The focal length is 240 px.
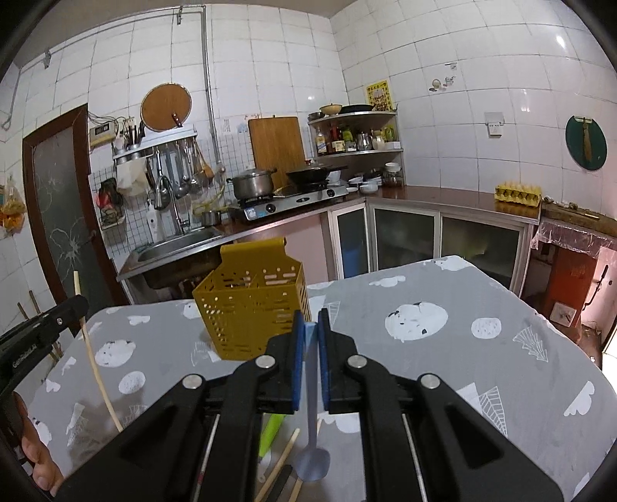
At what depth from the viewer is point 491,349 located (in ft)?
0.819

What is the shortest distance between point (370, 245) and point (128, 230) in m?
1.676

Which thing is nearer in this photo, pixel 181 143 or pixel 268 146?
pixel 181 143

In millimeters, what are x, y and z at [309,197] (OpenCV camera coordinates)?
(3, -332, 1383)

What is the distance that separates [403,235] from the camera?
1.412 meters

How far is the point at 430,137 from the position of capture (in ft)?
4.879

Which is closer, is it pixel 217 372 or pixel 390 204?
pixel 217 372

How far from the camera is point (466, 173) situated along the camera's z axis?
4.458ft

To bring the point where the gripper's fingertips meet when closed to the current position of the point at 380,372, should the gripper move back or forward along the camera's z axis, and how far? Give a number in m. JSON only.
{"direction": "back", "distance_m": 0.059}

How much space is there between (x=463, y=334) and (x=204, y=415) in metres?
0.373

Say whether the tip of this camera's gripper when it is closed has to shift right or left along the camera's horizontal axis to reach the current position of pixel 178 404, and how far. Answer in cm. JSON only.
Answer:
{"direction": "left", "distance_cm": 4.0}

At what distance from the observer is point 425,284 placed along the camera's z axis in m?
0.452

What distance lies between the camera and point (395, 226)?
144.1cm

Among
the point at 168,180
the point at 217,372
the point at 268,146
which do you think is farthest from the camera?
the point at 268,146

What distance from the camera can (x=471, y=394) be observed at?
20.1 centimetres

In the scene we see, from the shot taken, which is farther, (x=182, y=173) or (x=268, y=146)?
(x=268, y=146)

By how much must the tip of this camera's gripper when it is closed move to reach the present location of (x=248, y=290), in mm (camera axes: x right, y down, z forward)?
(-78, 10, 162)

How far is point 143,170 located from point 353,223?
1382mm

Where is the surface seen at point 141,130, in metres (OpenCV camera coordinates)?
(-1.085, -0.795, 1.094)

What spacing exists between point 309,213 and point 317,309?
0.940 m

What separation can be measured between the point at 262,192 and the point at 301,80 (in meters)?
1.212

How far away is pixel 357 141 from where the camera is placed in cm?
173.9

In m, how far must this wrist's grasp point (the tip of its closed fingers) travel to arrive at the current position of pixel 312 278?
1.395

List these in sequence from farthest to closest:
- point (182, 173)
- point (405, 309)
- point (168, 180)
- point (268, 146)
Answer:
point (268, 146)
point (182, 173)
point (168, 180)
point (405, 309)

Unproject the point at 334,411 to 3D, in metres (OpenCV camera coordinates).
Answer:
(0.008, 0.052, 0.065)

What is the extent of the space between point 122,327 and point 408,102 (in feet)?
7.048

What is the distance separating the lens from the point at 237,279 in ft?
1.212
